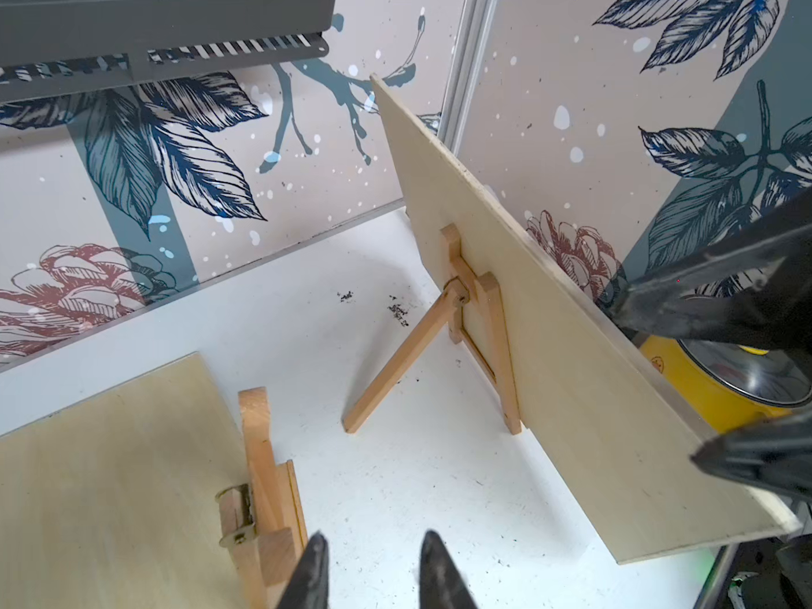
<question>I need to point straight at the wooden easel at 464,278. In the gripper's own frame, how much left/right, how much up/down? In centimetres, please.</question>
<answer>Shift 9.1 centimetres right and 4.4 centimetres down.</answer>
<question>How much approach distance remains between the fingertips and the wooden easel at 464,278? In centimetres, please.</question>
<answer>Around 29.8 centimetres to go.</answer>
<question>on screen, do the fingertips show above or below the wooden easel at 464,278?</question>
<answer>The fingertips appear below the wooden easel at 464,278 in the shot.</answer>
